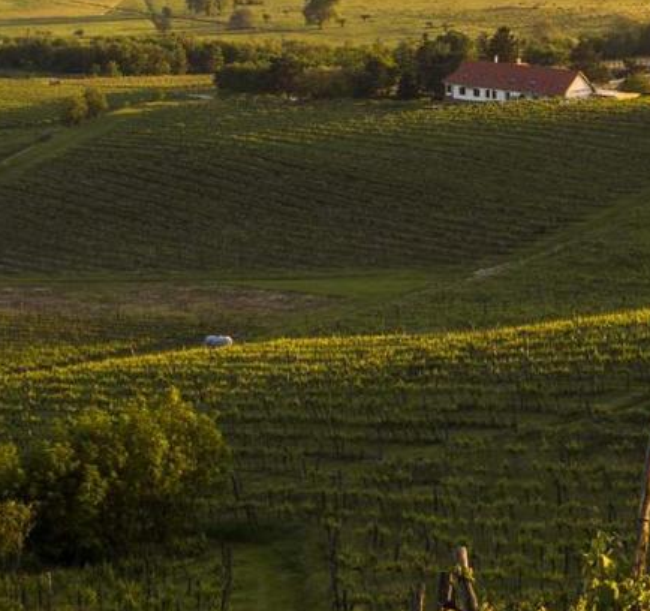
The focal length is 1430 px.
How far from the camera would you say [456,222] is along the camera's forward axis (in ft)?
246

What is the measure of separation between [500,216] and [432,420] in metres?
39.1

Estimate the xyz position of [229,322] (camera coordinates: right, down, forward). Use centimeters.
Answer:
(-392, 67, 6076)

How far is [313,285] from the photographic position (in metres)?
66.9

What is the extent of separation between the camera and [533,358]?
4071 centimetres

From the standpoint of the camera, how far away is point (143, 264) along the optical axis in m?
75.0

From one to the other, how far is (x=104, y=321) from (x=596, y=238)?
23.4m

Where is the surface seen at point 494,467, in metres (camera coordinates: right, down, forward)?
(3.91, 3.72, 33.10)

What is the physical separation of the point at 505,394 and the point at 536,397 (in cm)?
104

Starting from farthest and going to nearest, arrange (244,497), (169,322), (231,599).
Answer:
1. (169,322)
2. (244,497)
3. (231,599)

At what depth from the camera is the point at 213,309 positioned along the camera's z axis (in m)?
63.4

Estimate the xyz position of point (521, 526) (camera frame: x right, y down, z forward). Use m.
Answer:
(3.92, 4.37, 28.66)

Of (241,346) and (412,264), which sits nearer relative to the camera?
(241,346)

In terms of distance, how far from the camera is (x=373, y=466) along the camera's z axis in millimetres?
35160

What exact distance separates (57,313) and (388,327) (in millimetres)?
18279

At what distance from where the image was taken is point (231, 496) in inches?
1393

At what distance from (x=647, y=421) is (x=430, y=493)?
5.48 m

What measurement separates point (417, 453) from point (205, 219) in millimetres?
47073

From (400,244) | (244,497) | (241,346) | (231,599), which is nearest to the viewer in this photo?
(231,599)

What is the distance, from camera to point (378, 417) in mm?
38453

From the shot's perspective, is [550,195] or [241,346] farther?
[550,195]

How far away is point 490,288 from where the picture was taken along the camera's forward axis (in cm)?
5971
